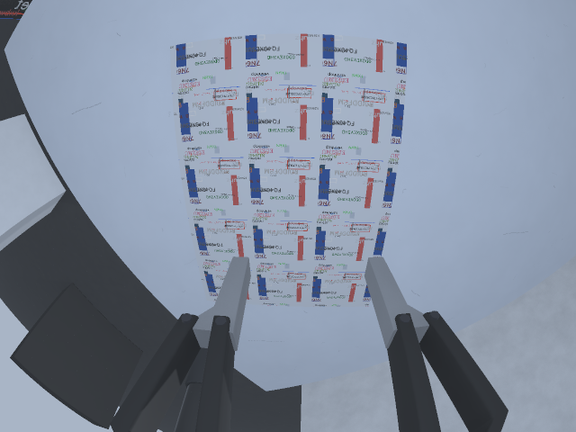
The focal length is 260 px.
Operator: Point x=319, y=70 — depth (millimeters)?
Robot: Approx. 196 millimetres
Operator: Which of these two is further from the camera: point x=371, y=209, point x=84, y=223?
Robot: Point x=84, y=223
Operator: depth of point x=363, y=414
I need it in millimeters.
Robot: Approx. 444 millimetres
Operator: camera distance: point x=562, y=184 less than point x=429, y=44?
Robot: No
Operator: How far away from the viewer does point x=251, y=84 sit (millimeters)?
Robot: Approx. 203 millimetres
